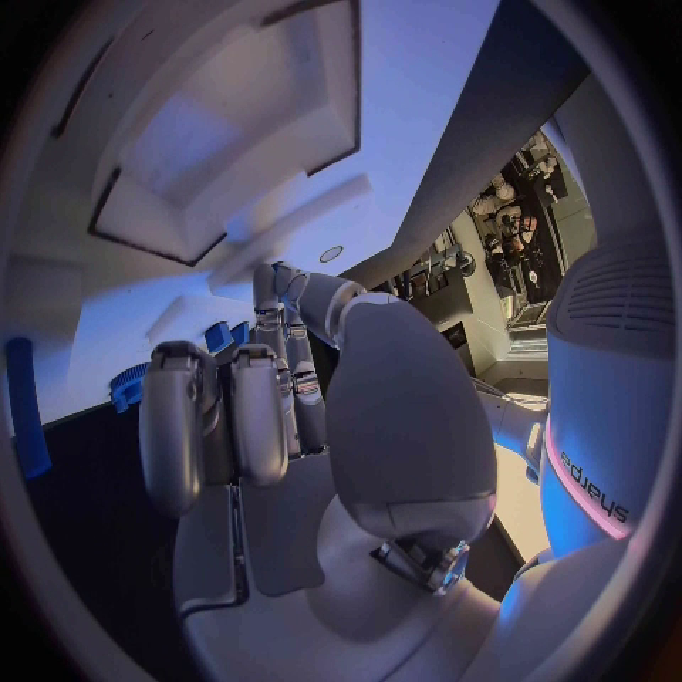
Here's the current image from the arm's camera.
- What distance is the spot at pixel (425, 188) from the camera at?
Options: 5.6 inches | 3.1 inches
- 5.6 inches
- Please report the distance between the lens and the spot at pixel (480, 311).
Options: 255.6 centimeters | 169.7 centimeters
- 255.6 centimeters
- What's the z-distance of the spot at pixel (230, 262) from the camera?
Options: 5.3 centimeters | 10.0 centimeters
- 10.0 centimeters
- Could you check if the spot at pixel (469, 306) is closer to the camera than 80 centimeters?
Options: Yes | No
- No
